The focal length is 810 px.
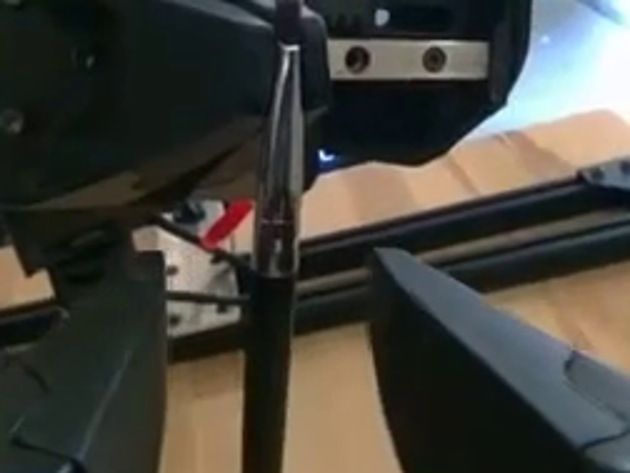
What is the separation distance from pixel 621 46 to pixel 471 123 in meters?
2.659

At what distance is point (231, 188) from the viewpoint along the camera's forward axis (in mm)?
144

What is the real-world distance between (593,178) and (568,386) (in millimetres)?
501

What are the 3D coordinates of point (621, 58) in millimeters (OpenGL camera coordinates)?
(924, 547, -2576)

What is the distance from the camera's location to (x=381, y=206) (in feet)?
1.923

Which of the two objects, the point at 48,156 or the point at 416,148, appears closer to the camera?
the point at 48,156

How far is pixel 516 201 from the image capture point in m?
0.545

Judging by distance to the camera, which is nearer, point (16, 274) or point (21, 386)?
point (21, 386)

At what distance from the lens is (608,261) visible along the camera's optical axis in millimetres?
514

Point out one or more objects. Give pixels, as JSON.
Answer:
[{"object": "thin dark makeup brush", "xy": [266, 286]}]

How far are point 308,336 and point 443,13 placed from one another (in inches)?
12.79

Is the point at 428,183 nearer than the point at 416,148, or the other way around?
the point at 416,148

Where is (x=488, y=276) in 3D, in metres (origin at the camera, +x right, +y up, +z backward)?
(0.101, -0.022, -0.506)

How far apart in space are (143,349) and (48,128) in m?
0.078

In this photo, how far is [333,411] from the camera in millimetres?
451

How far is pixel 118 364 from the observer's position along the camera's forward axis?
7.3cm

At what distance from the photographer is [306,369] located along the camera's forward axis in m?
0.481

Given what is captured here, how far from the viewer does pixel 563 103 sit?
7.832 ft
